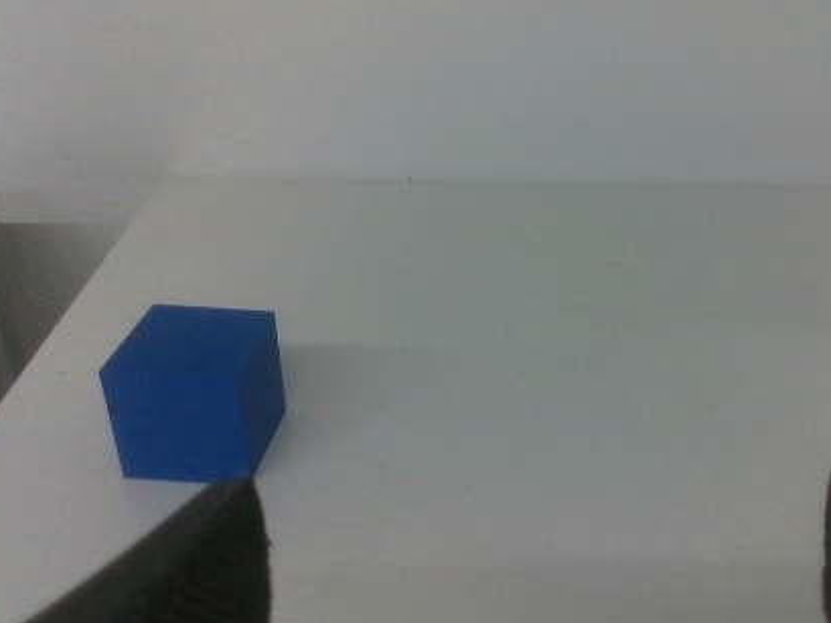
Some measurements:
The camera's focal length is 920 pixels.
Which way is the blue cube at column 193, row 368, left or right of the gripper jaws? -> Left
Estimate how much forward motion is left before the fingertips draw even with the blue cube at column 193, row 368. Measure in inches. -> 8.4in
